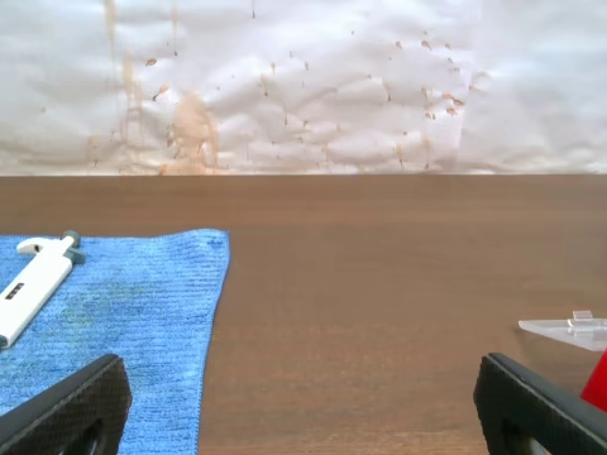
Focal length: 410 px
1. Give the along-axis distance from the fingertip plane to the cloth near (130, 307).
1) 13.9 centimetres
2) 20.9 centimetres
2)
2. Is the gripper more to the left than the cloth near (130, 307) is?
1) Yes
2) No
2)
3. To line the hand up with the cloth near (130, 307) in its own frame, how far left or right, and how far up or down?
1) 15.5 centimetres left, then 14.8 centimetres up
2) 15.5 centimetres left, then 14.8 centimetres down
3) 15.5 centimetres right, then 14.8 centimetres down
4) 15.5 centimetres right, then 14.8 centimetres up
2)
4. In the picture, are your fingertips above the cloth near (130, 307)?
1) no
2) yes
1)
